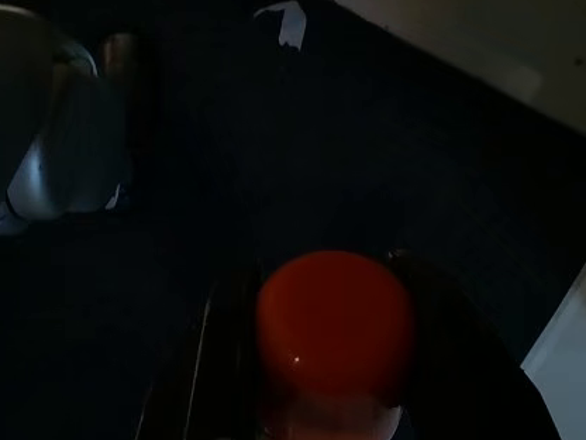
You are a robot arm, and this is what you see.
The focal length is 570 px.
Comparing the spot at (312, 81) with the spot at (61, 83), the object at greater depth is the spot at (312, 81).
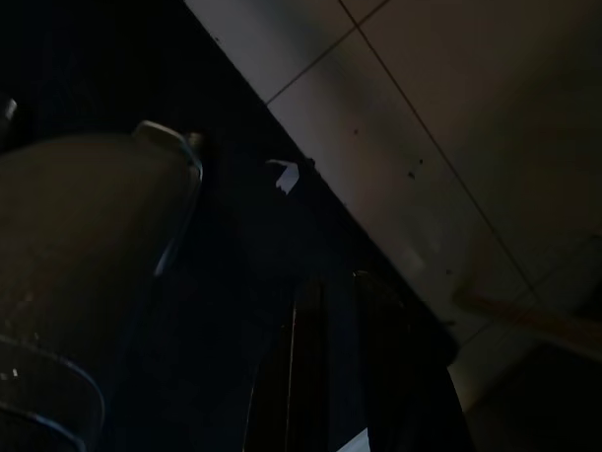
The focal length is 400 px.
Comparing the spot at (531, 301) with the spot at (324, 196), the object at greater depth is the spot at (531, 301).
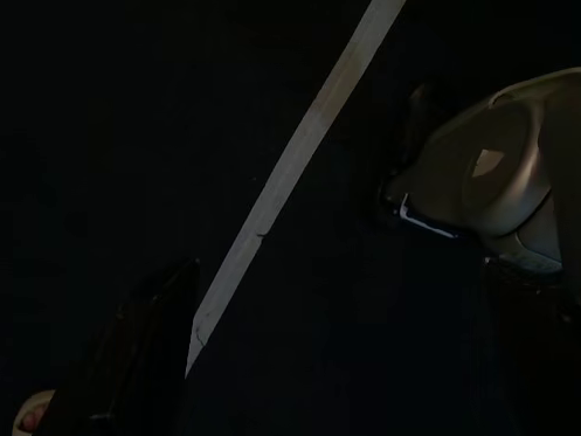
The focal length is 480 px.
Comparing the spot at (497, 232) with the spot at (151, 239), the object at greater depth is the spot at (151, 239).
